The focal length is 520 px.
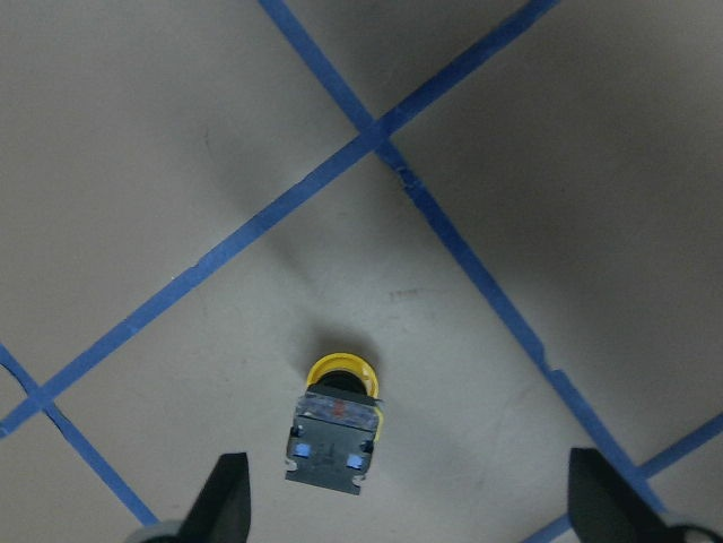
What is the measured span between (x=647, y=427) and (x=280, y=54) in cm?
27.8

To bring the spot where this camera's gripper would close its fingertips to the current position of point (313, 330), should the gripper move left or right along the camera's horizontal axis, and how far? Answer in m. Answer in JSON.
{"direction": "left", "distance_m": 0.040}

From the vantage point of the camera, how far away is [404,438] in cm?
29.4

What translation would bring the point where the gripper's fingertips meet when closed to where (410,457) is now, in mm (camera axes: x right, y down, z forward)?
(13, 46, 136)

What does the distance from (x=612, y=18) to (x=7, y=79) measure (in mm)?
306

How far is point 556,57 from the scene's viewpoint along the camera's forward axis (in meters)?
0.258

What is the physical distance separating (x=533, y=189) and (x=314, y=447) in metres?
0.165

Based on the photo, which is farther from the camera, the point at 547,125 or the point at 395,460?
the point at 395,460

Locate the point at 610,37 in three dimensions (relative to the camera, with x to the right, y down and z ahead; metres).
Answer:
(0.120, -0.115, 0.255)

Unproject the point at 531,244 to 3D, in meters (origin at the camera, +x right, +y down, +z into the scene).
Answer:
(0.087, -0.015, 0.273)

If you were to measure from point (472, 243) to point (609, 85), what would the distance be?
102 mm

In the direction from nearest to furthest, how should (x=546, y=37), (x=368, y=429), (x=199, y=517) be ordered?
1. (x=199, y=517)
2. (x=368, y=429)
3. (x=546, y=37)

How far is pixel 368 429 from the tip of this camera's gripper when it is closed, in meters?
0.063

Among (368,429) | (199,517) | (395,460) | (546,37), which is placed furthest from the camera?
(395,460)

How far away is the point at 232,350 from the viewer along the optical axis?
11.38 inches

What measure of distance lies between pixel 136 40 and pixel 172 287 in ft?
0.418

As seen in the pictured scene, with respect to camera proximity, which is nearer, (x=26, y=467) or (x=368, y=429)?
(x=368, y=429)

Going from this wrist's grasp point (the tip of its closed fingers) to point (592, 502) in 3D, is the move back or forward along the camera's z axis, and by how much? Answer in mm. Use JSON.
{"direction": "back", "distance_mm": 30}

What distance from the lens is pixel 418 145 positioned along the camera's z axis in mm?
267

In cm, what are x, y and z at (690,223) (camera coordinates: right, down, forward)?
(16.8, -2.6, 26.9)

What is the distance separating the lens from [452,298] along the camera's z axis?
0.280 metres

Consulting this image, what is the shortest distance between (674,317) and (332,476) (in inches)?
7.74

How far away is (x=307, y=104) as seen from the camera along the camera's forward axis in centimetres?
26.6

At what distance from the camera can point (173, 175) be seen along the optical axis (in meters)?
0.274

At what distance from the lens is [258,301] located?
11.18 inches

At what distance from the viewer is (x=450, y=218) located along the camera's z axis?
0.895 ft

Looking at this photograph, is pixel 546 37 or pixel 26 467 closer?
pixel 546 37
